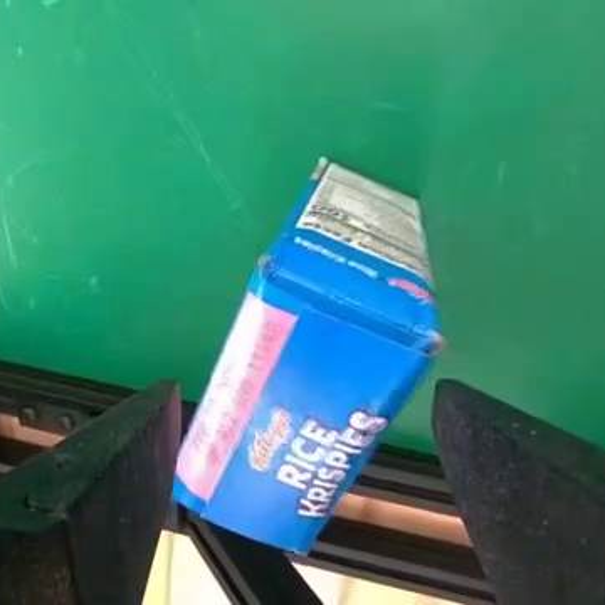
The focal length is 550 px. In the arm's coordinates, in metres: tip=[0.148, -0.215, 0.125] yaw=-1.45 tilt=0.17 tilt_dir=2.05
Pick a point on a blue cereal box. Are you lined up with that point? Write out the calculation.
Blue cereal box: at (330, 347)
Spot straight below the gripper: (308, 402)
Offset right in the image ≈ 0.004 m
Offset up in the image ≈ 0.015 m
Image right, in the arm's axes = (cos(yaw), sin(yaw)) = (cos(-1.45), sin(-1.45)) = (0.121, -0.993)
Image up, in the arm's axes = (-sin(yaw), cos(yaw)) = (0.993, 0.121)
Move = offset right × image right + offset up × image up = 0.004 × (0.121, -0.993) + 0.015 × (0.993, 0.121) = (0.015, -0.002) m
Goal = tip + move = (0.148, -0.215) + (0.015, -0.002) = (0.163, -0.217) m
Distance to move = √(0.015² + (-0.002)²) = 0.015 m
Lined up (within 0.02 m)? 0.015 < 0.02, so yes
